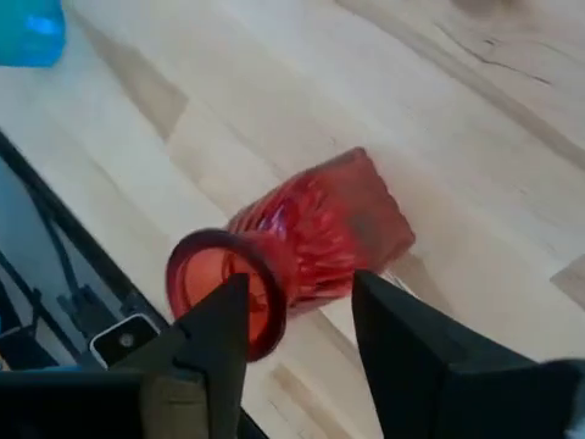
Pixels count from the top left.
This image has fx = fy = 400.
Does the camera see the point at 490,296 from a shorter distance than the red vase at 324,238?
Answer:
no
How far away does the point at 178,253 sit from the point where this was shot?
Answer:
10.6 centimetres
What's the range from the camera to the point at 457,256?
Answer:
18.1 centimetres
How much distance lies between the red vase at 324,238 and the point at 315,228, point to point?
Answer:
0.5 centimetres
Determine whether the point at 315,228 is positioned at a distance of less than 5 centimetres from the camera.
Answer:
no
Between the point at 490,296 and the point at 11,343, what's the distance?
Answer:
211.0 centimetres
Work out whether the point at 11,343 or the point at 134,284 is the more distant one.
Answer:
the point at 11,343
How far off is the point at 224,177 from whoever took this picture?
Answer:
22.4 centimetres
